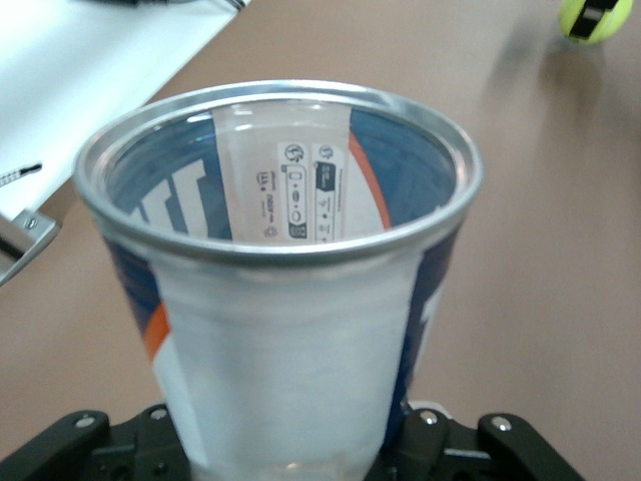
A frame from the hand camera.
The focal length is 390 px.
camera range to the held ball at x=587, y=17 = 41 centimeters.
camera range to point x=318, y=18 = 51 centimeters.
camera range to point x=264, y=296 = 7 centimeters.
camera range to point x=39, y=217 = 35 centimeters.
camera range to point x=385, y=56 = 47 centimeters.
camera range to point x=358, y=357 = 8 centimeters.
